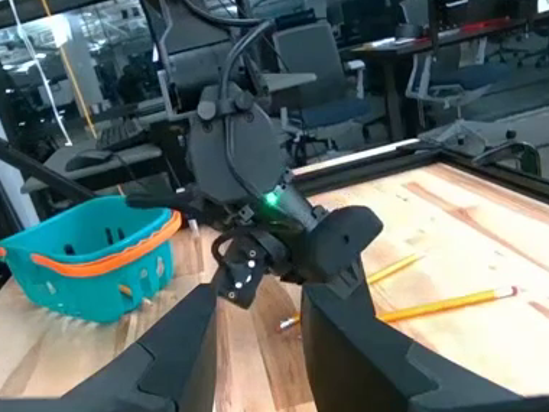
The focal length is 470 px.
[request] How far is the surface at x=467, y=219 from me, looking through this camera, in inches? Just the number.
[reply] 23
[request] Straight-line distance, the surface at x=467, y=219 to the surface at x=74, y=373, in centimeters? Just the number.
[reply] 47
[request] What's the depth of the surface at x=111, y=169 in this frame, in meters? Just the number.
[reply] 1.14
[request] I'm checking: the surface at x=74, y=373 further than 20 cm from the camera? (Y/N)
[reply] Y
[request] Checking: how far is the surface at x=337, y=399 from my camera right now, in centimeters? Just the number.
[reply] 8
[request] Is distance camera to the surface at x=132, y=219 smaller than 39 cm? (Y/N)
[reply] N
